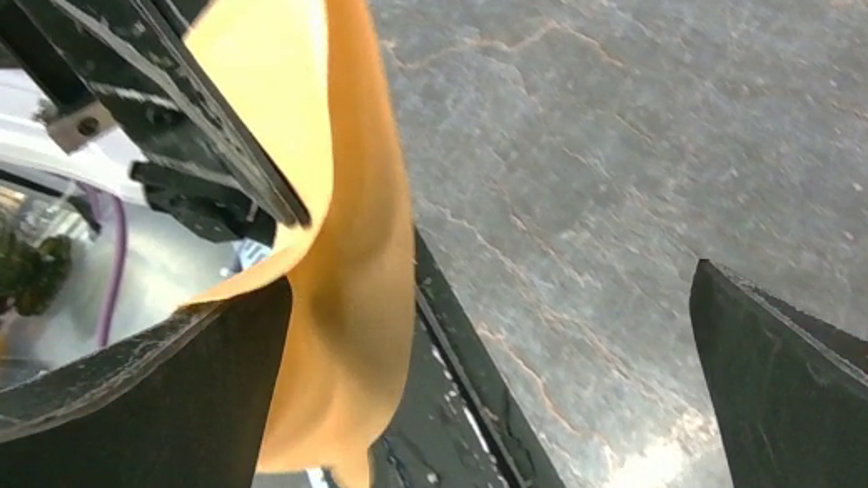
Give the distance from the end effector fingertips to the brown paper coffee filter seen at (x=281, y=42). Roughly is fine. Don't use digits. Answer: six centimetres
